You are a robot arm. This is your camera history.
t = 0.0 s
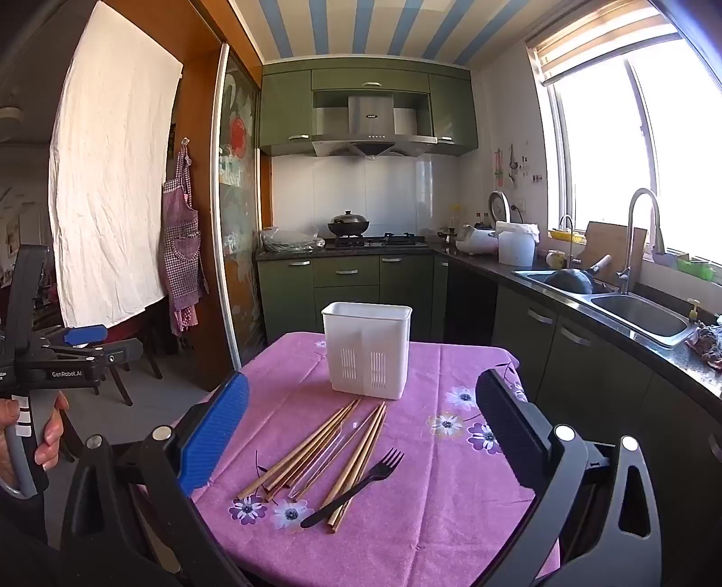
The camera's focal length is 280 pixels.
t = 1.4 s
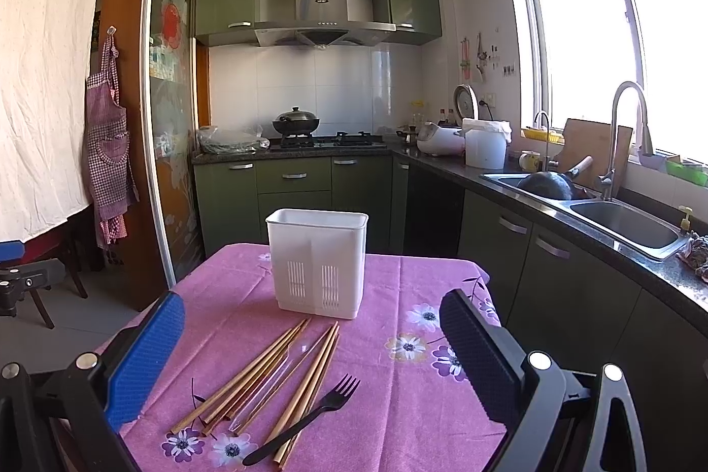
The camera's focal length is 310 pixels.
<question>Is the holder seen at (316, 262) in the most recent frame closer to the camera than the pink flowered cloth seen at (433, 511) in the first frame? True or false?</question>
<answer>false</answer>
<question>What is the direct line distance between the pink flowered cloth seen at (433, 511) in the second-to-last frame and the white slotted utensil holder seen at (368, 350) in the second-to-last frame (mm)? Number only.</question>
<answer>271</answer>
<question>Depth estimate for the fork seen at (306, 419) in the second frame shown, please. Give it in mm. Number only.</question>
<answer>287</answer>
